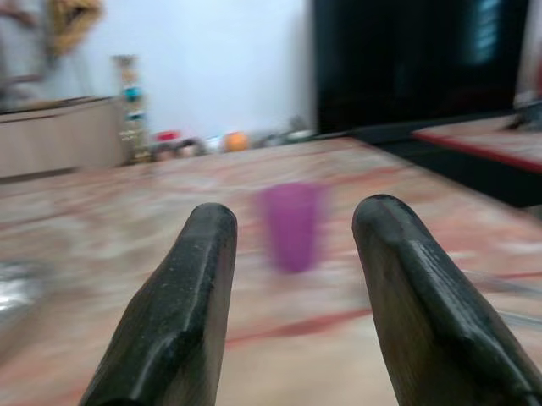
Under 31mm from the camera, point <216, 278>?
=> no
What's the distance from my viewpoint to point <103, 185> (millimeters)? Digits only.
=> 817
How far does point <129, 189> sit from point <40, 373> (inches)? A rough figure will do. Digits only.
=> 22
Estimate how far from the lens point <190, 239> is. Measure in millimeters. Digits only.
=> 77
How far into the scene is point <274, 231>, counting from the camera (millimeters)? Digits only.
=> 331
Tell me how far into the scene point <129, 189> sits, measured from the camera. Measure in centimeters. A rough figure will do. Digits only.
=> 76
